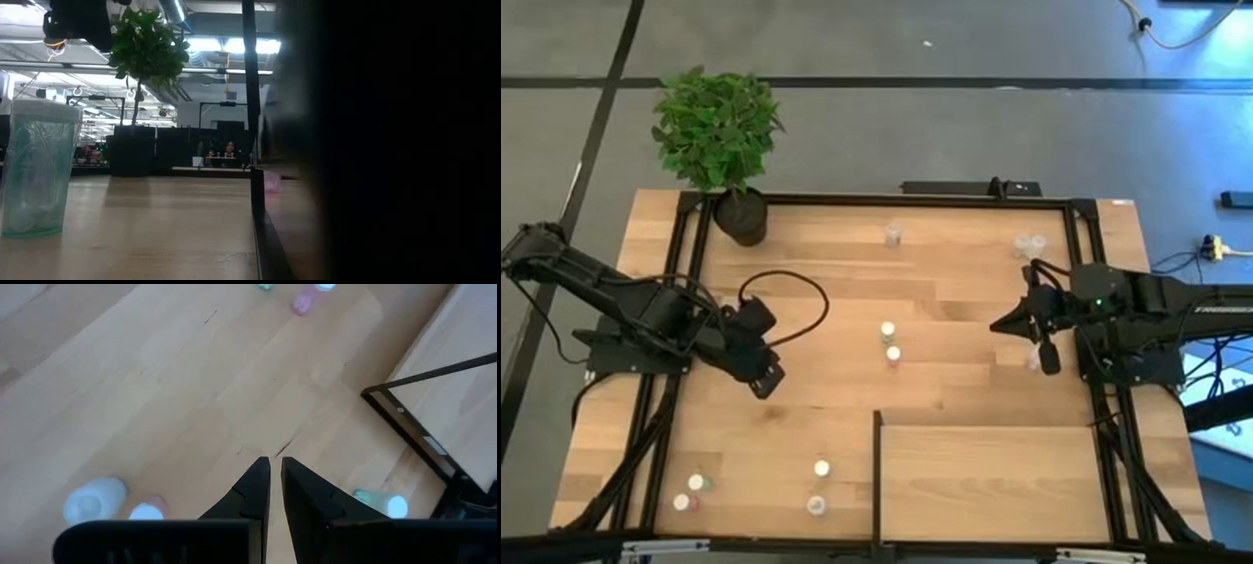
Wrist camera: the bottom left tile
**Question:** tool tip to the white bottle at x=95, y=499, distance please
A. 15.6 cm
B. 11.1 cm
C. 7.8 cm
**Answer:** A. 15.6 cm

